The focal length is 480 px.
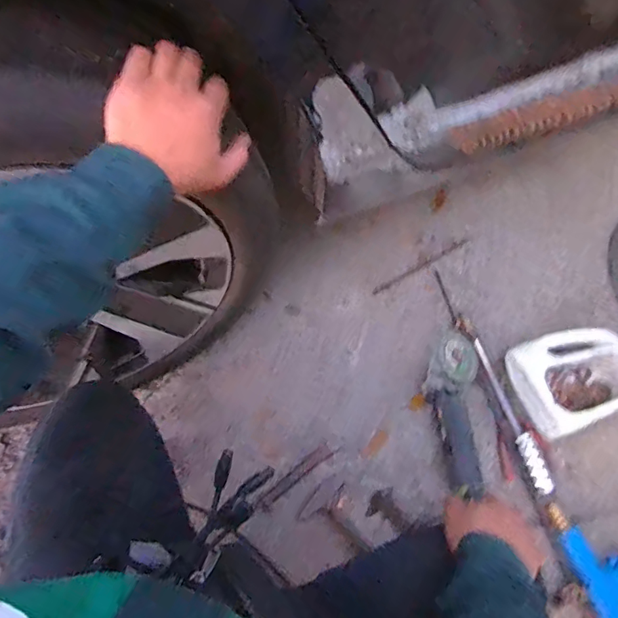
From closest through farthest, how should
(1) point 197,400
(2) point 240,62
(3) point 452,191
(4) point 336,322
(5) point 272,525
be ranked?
(2) point 240,62, (5) point 272,525, (1) point 197,400, (4) point 336,322, (3) point 452,191

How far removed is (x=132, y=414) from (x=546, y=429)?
746mm

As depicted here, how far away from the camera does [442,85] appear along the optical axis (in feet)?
1.967

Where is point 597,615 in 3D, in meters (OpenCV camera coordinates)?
(0.458, 0.487, 0.764)

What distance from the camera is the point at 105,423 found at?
0.813 metres

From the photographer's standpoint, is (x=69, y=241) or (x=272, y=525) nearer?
(x=69, y=241)

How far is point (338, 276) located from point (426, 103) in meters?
0.480

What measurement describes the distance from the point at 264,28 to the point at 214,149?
8.36 inches

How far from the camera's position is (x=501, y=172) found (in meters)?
1.209

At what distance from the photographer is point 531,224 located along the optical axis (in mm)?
1155

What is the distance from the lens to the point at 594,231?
115.0 centimetres

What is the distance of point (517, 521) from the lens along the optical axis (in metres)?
0.591

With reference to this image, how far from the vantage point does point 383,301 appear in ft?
3.371

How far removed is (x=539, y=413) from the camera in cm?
89.5

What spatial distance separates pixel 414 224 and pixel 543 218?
1.058ft

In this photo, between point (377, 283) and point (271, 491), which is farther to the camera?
point (377, 283)

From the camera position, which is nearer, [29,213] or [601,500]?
[29,213]

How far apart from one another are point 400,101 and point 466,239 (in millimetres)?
601

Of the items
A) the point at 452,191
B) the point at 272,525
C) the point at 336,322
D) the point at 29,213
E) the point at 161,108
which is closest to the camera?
the point at 29,213

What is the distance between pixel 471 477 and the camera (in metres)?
0.843

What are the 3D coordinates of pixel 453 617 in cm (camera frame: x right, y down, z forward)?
(13.0, 27.7, 43.2)

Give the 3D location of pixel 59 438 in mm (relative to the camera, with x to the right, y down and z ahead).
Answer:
(-405, 210, 781)

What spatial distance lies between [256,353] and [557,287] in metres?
0.676
